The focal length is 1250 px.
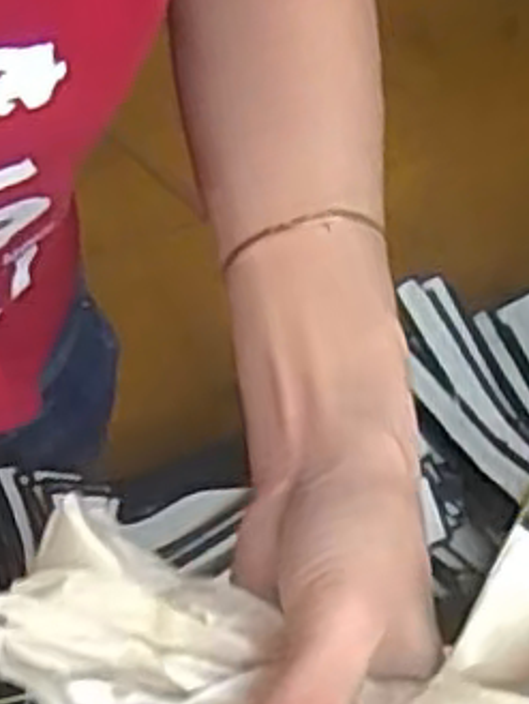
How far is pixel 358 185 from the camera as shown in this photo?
1.303 feet

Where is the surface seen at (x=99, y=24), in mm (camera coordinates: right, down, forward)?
(-38, -74, 294)

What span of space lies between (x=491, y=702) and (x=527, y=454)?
11.37 inches

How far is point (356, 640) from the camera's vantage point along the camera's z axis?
28.5 centimetres

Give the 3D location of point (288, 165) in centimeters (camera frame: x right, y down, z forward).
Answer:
(0.7, -5.7, 39.8)

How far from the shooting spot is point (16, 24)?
0.278 meters

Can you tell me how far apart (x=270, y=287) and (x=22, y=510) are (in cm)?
20.2

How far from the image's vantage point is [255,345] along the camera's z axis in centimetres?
37.9

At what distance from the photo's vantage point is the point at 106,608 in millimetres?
319

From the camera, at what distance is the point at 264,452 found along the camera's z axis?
0.362 m

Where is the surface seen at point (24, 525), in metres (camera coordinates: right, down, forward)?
(-0.104, 0.075, 0.531)

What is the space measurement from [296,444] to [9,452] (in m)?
0.229

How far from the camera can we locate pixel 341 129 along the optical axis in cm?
40.1

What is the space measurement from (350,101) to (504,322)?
207 millimetres

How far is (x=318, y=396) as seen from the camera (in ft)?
1.178

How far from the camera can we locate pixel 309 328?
373 mm
